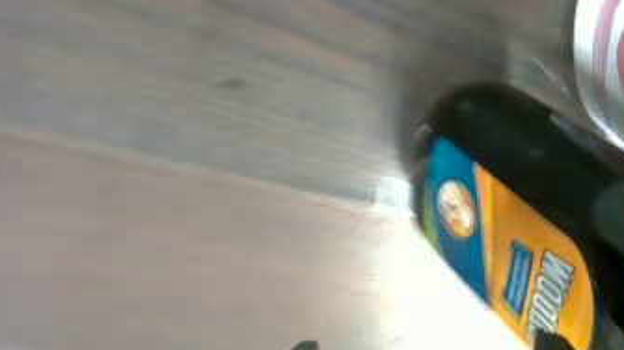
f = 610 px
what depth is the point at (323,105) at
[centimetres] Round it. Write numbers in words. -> sixteen centimetres
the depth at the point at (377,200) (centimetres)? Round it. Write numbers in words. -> eighteen centimetres
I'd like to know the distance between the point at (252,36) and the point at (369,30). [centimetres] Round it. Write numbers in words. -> three centimetres
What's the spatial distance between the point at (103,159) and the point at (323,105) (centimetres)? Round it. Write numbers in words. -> six centimetres
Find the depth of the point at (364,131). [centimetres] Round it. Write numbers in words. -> sixteen centimetres
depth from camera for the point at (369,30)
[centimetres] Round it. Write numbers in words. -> fifteen centimetres
